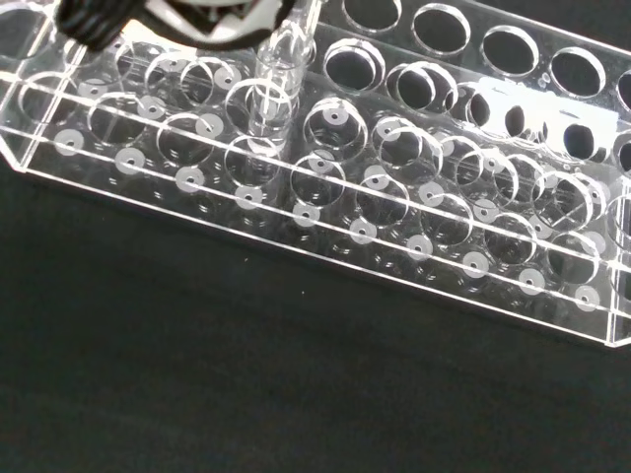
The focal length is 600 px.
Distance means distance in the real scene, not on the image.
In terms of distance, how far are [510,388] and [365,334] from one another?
0.06 meters

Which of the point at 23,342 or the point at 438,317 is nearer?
the point at 23,342

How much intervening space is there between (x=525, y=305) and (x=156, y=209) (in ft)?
0.51

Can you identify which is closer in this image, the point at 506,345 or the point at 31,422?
the point at 31,422

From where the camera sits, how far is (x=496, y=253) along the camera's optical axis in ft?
0.83

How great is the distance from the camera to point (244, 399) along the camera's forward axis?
0.725 ft

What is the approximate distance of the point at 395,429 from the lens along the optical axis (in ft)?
0.74

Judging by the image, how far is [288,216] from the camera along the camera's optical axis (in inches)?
9.57

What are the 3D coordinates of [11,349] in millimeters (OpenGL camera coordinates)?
(-108, -39, -214)

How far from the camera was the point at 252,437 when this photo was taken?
0.712ft

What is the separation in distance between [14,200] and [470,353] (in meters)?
0.19

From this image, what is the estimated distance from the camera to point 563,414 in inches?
9.42

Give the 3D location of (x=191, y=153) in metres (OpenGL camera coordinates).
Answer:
(-0.051, 0.034, -0.243)

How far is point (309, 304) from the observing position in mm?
237

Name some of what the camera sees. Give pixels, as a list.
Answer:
- test tube (274, 91)

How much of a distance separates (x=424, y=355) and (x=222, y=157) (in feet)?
0.37

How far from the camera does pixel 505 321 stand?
248 millimetres

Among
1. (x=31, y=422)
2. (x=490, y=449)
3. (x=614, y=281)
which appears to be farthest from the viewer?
(x=614, y=281)
